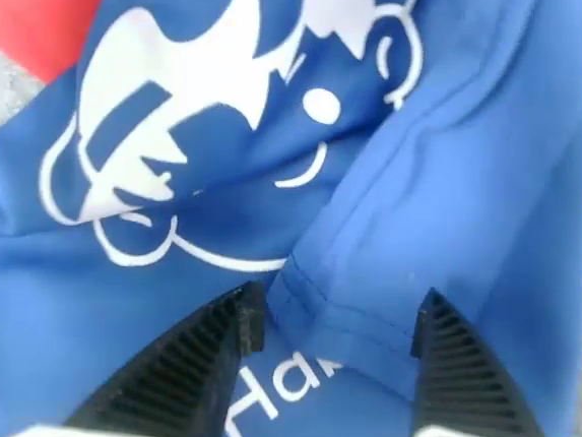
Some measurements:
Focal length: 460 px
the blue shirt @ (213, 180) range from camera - 5.5 inches
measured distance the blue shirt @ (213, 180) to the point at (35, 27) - 2.7 inches
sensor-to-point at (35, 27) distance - 5.4 inches
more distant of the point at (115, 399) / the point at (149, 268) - the point at (149, 268)
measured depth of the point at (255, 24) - 5.0 inches
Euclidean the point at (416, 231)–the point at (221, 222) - 2.4 inches
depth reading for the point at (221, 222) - 5.8 inches
